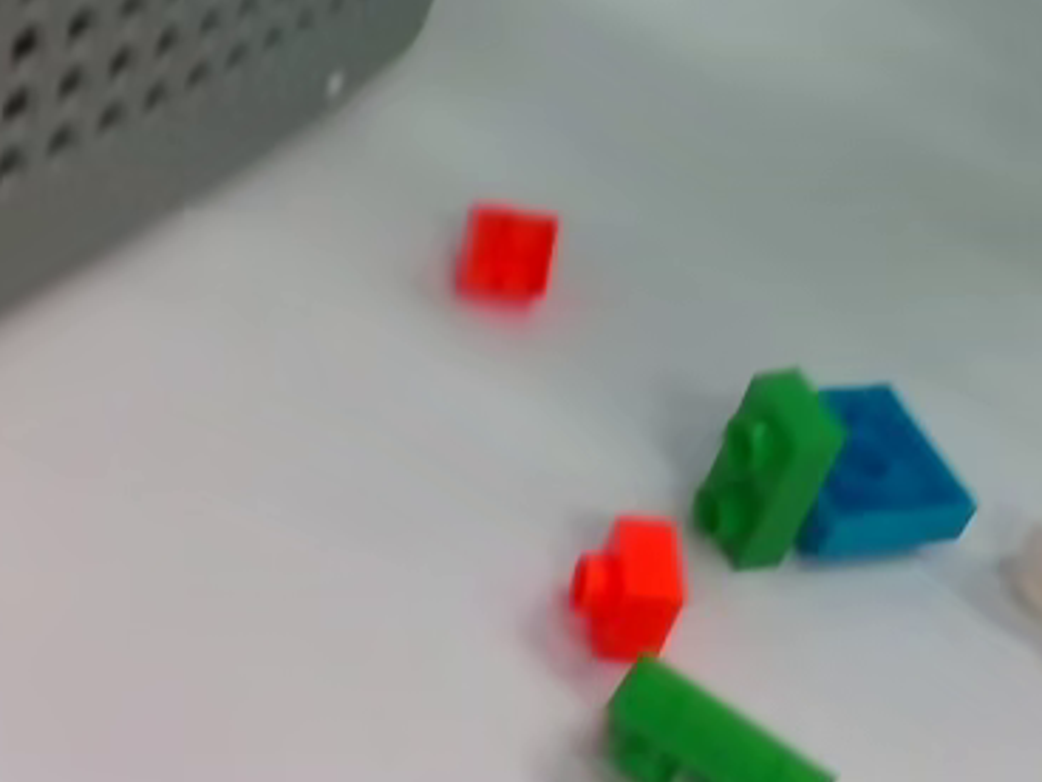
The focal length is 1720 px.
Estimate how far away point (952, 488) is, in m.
0.301
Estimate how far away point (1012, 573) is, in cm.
30.4
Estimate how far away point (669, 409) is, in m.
0.314
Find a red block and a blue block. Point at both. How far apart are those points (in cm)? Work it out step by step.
Red block: at (630, 582), depth ≈ 25.3 cm
Blue block: at (887, 502), depth ≈ 29.2 cm
Difference in the image plane ≈ 4.2 cm
Depth difference = 29.2 − 25.3 = 3.9 cm
Distance = √(difference in the image plane² + depth difference²) = √(4.2² + 3.9²) = 5.7 cm
